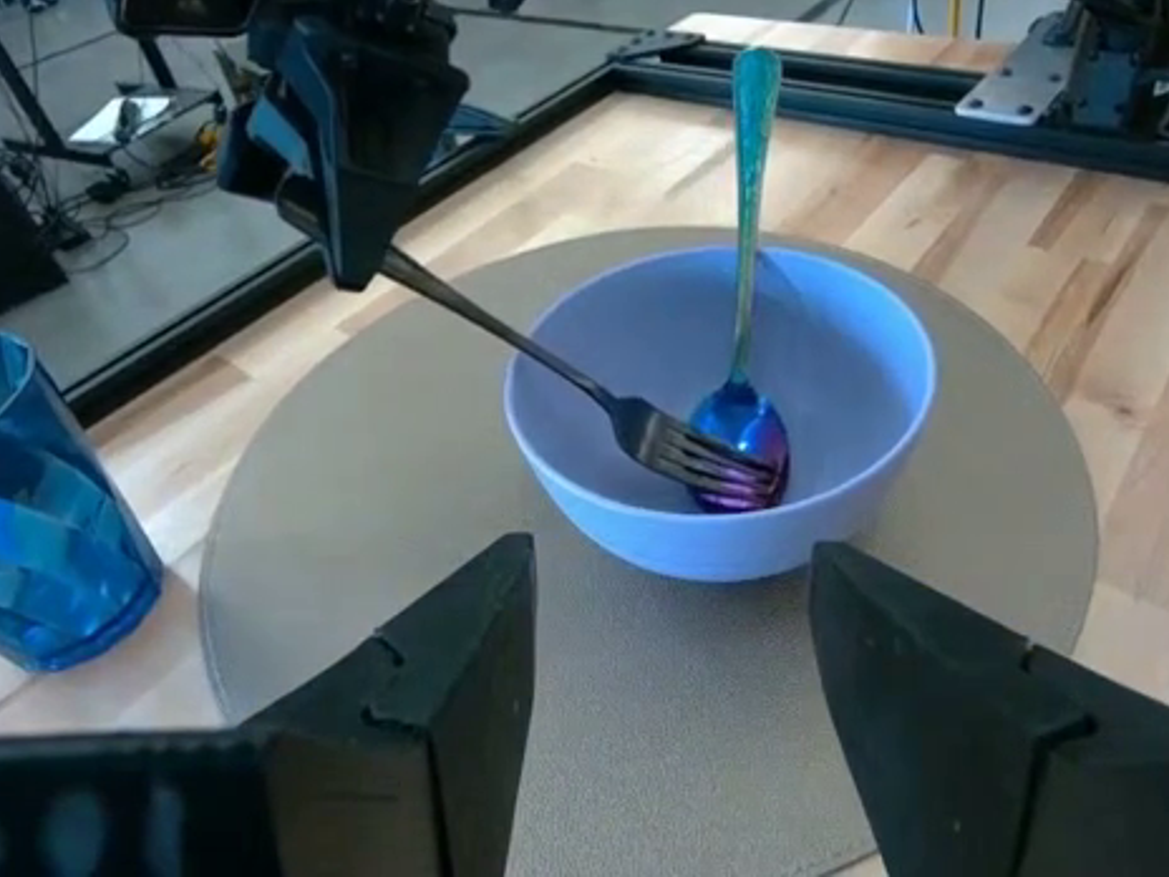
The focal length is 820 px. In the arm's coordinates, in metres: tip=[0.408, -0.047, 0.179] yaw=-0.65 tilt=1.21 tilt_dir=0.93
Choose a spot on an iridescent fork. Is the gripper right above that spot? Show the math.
Iridescent fork: at (656, 437)
Spot straight below the gripper: below the image
Offset right in the image ~ 0.003 m
Offset up in the image ~ 0.157 m
Image right, in the arm's axes = (cos(yaw), sin(yaw)) = (cos(-0.65), sin(-0.65)) = (0.796, -0.605)
Image up, in the arm's axes = (-sin(yaw), cos(yaw)) = (0.605, 0.796)
Move = offset right * image right + offset up * image up = 0.003 * (0.796, -0.605) + 0.157 * (0.605, 0.796) = (0.097, 0.123) m
New position = tip + move = (0.408, -0.047) + (0.097, 0.123) = (0.505, 0.076) m
Length of the move = sqrt(0.097**2 + 0.123**2) = 0.157 m
Lined up (within 0.02 m)? 0.157 >= 0.02, so no
